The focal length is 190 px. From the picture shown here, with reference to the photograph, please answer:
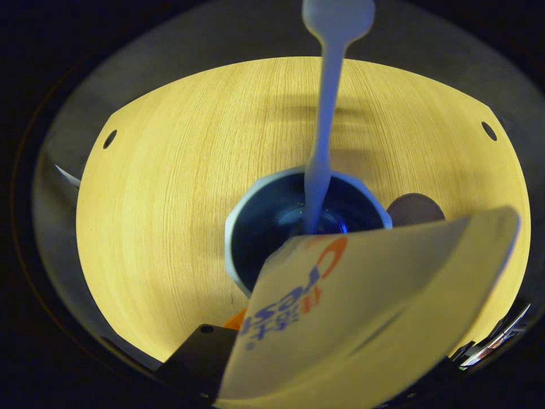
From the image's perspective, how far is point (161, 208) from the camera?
0.692ft

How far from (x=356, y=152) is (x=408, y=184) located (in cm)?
7.5

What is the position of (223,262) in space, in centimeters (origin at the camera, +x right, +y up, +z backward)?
(-5.6, -7.1, -18.6)

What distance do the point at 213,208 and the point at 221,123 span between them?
12.4 centimetres

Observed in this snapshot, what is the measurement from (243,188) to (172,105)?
0.226 metres

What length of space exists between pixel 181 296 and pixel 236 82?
0.348 meters

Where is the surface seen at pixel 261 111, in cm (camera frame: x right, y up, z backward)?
(-2.0, 13.6, -20.6)

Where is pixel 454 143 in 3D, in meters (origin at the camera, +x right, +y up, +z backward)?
(0.287, 0.121, -0.165)

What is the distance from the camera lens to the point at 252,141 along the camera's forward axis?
0.202 m

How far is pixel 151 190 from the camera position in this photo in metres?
0.218

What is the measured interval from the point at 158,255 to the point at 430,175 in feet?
1.229

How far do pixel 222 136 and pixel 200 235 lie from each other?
0.137m

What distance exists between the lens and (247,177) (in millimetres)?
197

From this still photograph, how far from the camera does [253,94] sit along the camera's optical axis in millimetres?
211

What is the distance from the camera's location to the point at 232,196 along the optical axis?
0.196 m

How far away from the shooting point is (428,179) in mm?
161

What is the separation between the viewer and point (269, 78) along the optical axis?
21.2 centimetres

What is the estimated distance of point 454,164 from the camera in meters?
0.162
